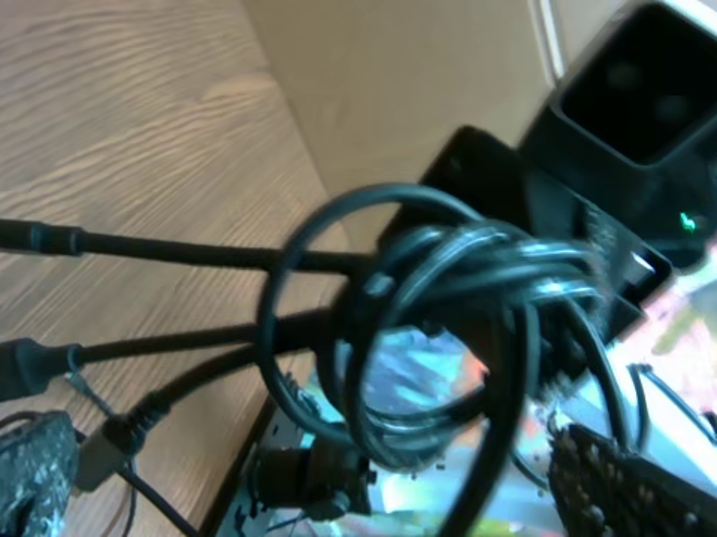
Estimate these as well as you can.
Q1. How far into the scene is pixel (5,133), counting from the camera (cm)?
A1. 37.7 centimeters

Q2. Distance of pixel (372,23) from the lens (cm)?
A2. 78.3 centimeters

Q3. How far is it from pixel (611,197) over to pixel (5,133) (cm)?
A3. 43.8 centimeters

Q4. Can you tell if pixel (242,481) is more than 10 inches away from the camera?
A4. yes

